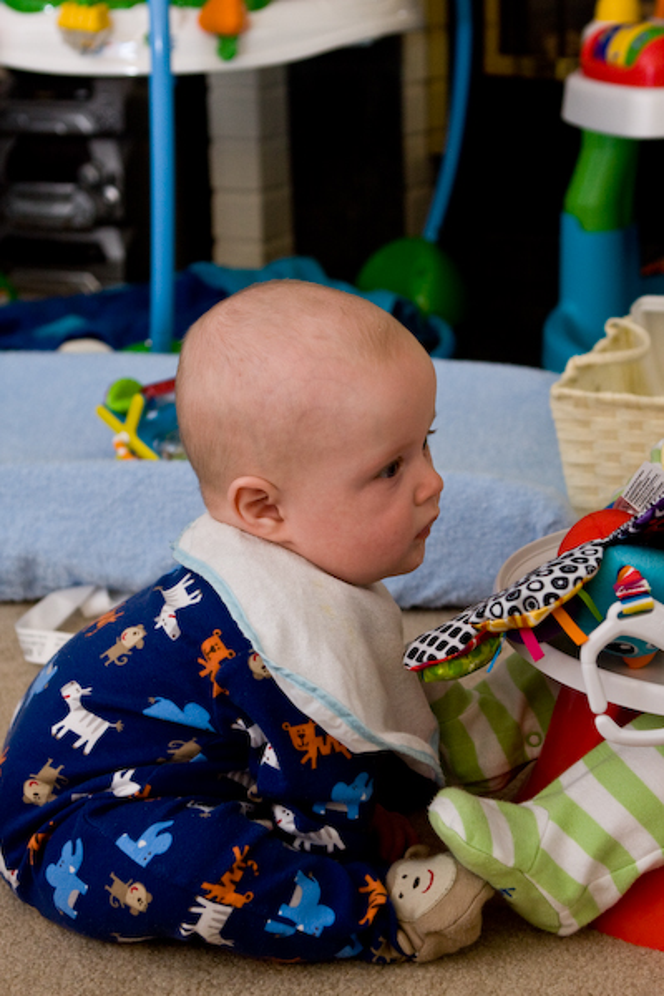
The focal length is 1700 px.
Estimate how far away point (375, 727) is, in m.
0.92
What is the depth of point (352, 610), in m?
0.94
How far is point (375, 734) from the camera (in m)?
0.91
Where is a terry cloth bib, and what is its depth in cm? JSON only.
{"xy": [321, 643], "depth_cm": 91.5}
